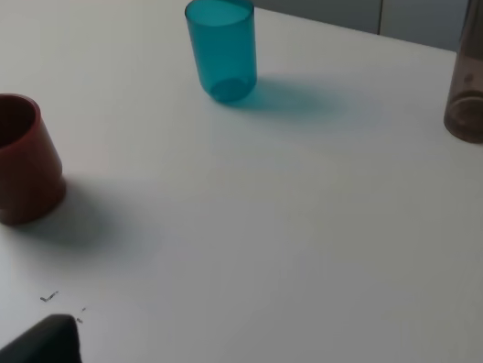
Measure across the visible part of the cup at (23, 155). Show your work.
Real span ≈ 11.3 cm
Endpoints: (23, 96), (23, 223)
Span in the image = 223 − 96 = 127 px
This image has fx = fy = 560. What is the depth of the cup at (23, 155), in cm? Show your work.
Depth = focal length × real span / span in the image = 560 × 11.3 / 127 = 49.8 cm
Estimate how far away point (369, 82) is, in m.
0.620
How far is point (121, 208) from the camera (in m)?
0.517
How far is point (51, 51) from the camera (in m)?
0.678
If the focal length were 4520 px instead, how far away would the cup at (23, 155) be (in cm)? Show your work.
Depth = focal length × real span / span in the image = 4520 × 11.3 / 127 = 402.2 cm
